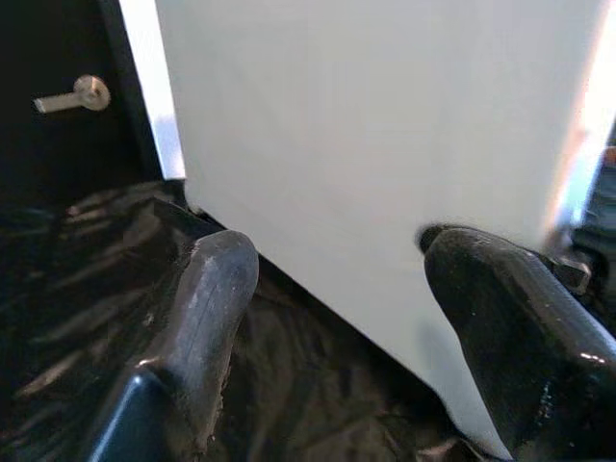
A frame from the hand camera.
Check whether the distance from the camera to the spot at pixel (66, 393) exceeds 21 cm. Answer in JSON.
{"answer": true}

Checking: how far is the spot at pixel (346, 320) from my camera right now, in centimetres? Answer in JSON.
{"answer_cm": 34.1}

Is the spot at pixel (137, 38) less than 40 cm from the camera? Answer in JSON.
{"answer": false}

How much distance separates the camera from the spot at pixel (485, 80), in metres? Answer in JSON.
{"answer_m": 0.178}

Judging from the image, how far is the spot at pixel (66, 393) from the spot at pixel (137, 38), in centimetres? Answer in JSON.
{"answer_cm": 59.1}

